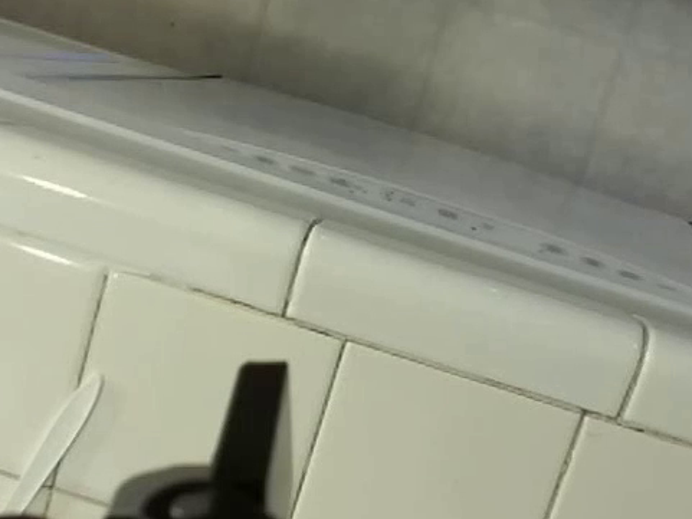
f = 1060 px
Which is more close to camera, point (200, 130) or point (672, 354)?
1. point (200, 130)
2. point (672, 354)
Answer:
2. point (672, 354)
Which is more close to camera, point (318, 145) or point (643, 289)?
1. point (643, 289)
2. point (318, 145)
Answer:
1. point (643, 289)
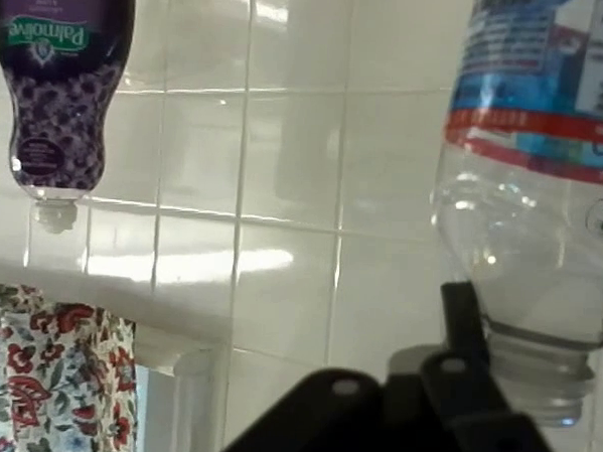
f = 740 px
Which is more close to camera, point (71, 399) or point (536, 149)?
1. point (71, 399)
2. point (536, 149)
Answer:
2. point (536, 149)
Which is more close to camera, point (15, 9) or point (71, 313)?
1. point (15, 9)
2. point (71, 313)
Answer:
1. point (15, 9)
